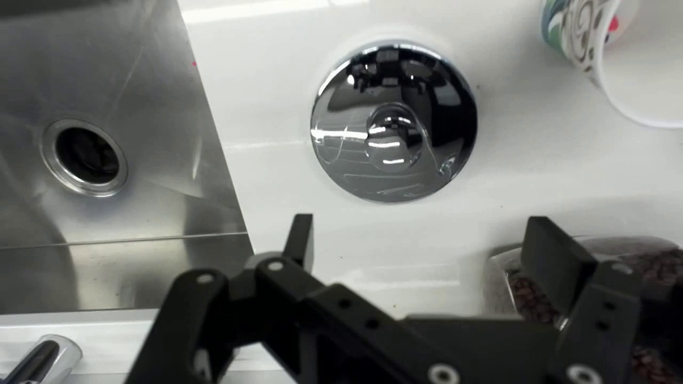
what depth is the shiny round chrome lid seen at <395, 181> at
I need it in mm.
~315 millimetres.
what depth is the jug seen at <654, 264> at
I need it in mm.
~271 millimetres.
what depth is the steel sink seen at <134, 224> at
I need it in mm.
~605 millimetres.
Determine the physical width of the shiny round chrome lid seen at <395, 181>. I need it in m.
~0.12 metres.
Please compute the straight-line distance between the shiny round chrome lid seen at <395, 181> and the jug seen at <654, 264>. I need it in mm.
~188 millimetres.
